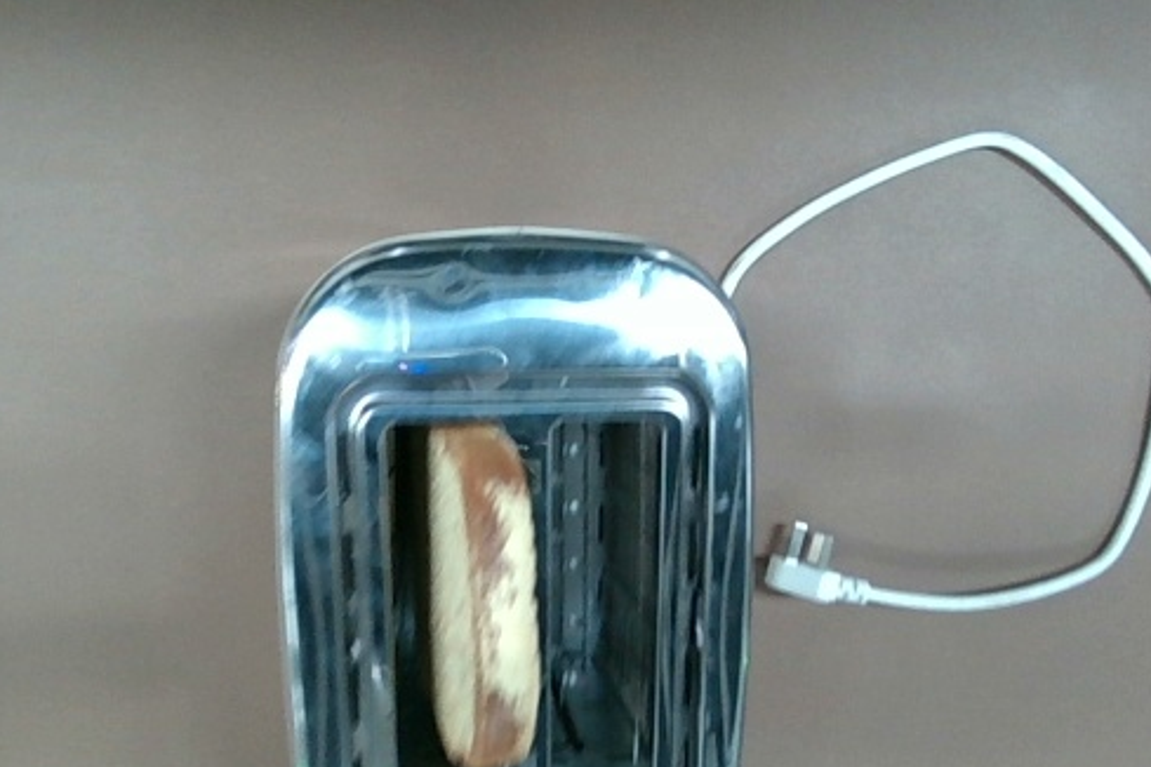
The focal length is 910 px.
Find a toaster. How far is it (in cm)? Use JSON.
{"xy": [591, 344], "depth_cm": 28.4}
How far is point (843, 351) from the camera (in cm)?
48.1
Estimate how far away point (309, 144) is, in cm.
43.1
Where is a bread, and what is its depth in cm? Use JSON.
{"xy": [486, 638], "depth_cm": 25.0}
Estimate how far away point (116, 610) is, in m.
0.462
